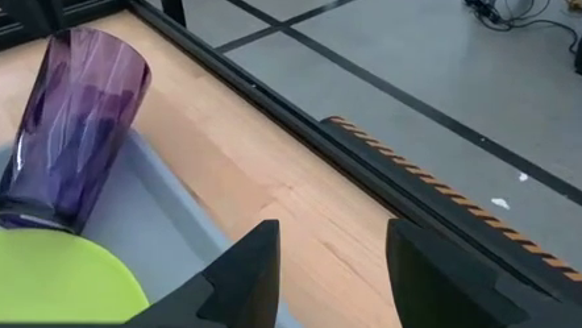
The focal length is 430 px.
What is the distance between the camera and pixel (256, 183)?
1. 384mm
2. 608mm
1
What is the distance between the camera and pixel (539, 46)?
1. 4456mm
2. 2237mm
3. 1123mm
2
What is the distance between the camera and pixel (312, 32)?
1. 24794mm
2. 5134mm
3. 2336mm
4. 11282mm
3
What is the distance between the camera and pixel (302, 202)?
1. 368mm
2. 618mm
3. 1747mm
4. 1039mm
1
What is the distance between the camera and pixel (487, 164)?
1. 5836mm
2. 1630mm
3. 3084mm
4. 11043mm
2
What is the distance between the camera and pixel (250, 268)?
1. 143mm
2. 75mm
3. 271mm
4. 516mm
2
